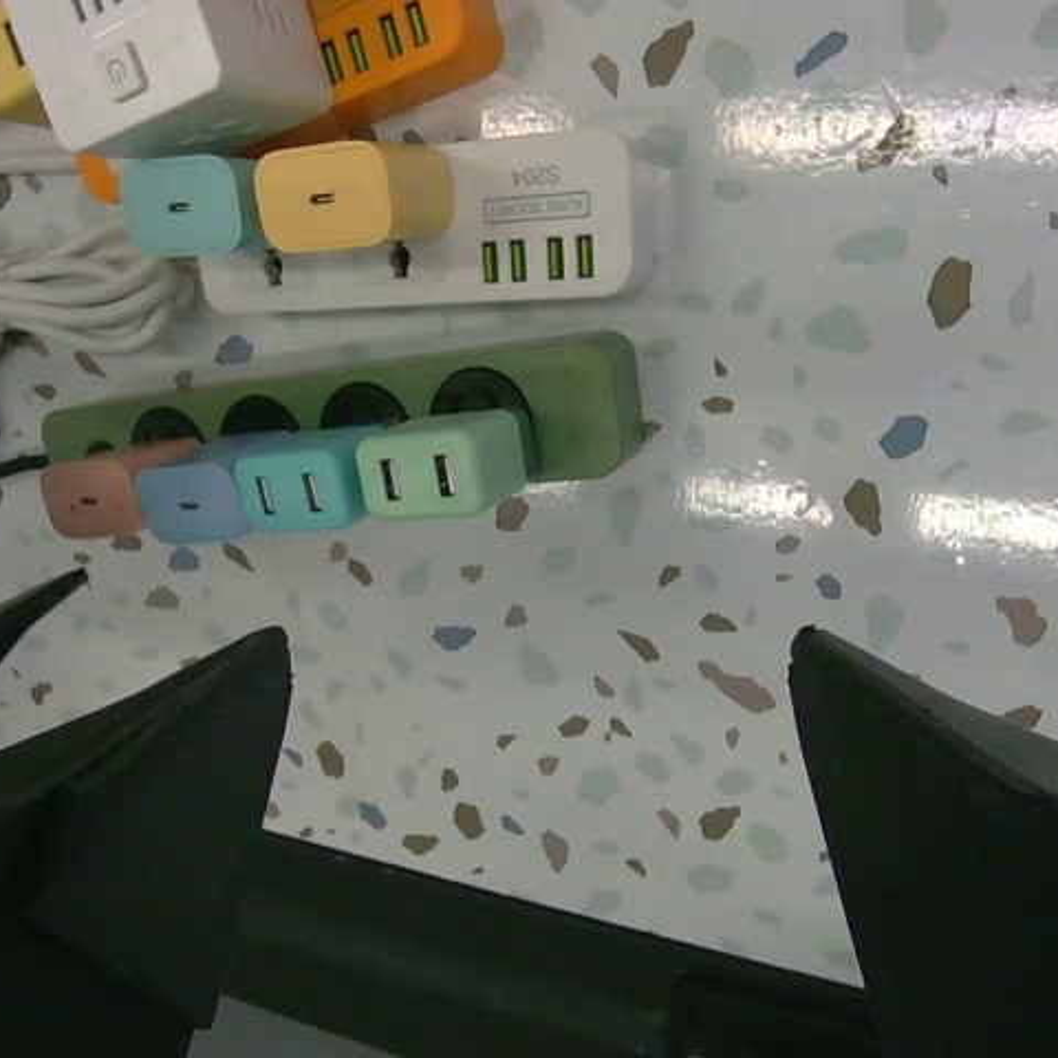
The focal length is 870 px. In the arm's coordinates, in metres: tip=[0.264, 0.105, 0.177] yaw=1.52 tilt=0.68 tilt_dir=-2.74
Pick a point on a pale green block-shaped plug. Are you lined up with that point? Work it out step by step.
Pale green block-shaped plug: at (444, 463)
Spot straight below the gripper: (704, 469)
Offset right in the image ≈ -0.062 m
Offset up in the image ≈ 0.012 m
Image right, in the arm's axes = (cos(yaw), sin(yaw)) = (cos(1.52), sin(1.52)) = (0.051, 0.999)
Image up, in the arm's axes = (-sin(yaw), cos(yaw)) = (-0.999, 0.051)
Move = offset right × image right + offset up × image up = -0.062 × (0.051, 0.999) + 0.012 × (-0.999, 0.051) = (-0.015, -0.061) m
Target = tip + move = (0.264, 0.105) + (-0.015, -0.061) = (0.249, 0.044) m
Length of the move = √((-0.015)² + (-0.061)²) = 0.063 m
Lined up (within 0.02 m)? 0.063 ≥ 0.02, so no
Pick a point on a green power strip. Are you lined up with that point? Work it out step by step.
Green power strip: at (576, 380)
Spot straight below the gripper: (704, 469)
Offset right in the image ≈ -0.037 m
Offset up in the image ≈ 0.032 m
Image right, in the arm's axes = (cos(yaw), sin(yaw)) = (cos(1.52), sin(1.52)) = (0.051, 0.999)
Image up, in the arm's axes = (-sin(yaw), cos(yaw)) = (-0.999, 0.051)
Move = offset right × image right + offset up × image up = -0.037 × (0.051, 0.999) + 0.032 × (-0.999, 0.051) = (-0.034, -0.035) m
Target = tip + move = (0.264, 0.105) + (-0.034, -0.035) = (0.230, 0.070) m
Length of the move = √((-0.034)² + (-0.035)²) = 0.049 m
Lined up (within 0.02 m)? 0.049 ≥ 0.02, so no
